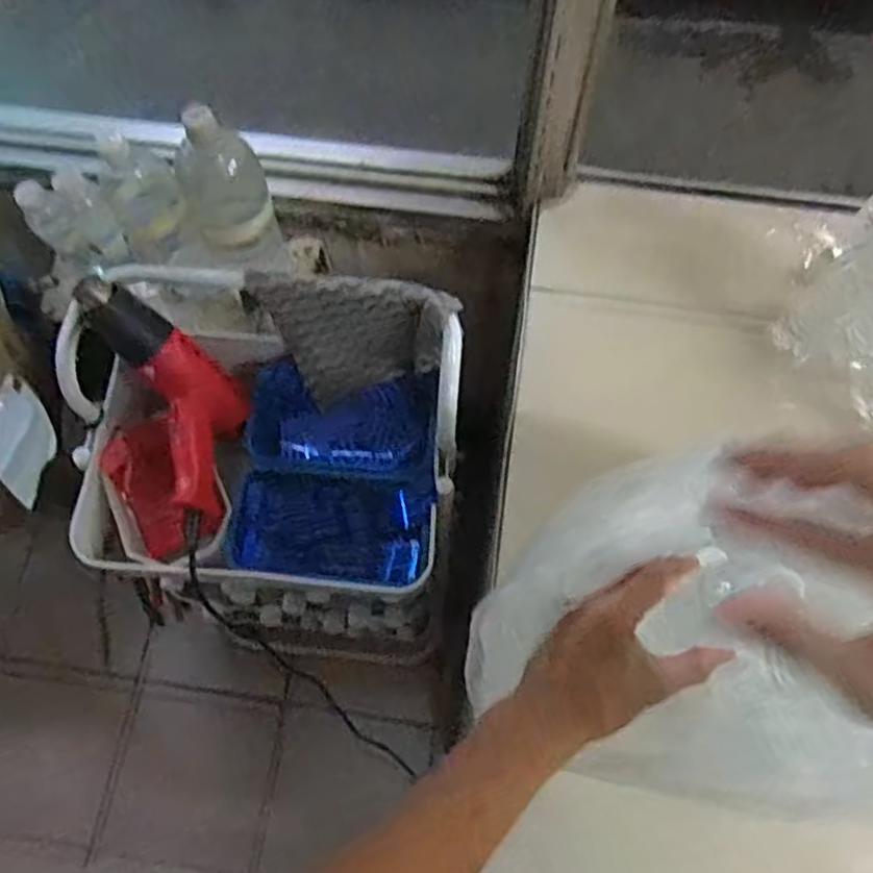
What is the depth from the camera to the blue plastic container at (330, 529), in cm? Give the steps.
Edges: (230, 522), (429, 543)
Actual size parallel to the image plane: about 22.6 cm
Size in the image = sqrt((429 - 230)^2 + (543 - 522)^2) = 200 px
Focal length: about 690 px
Depth = focal length * actual size / size in the image = 690 * 22.6 / 200 = 78.0 cm
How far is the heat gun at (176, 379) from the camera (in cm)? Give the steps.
Edges: (96, 277), (208, 534)
Actual size parallel to the image plane: about 31.3 cm
Size in the image = sqrt((208 - 96)^2 + (534 - 277)^2) = 280 px
Depth = focal length * actual size / size in the image = 690 * 31.3 / 280 = 77.1 cm
